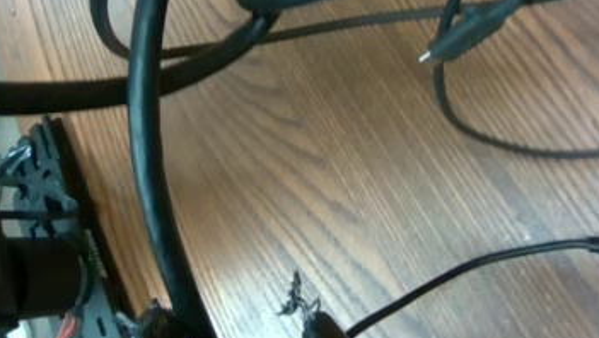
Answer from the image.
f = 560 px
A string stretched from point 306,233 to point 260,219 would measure 38 mm.
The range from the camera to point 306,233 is 387 mm.
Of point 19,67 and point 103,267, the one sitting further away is point 19,67.
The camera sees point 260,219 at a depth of 405 mm.
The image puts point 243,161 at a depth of 417 mm.
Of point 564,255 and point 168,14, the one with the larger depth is point 168,14.
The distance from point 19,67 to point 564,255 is 527 mm.
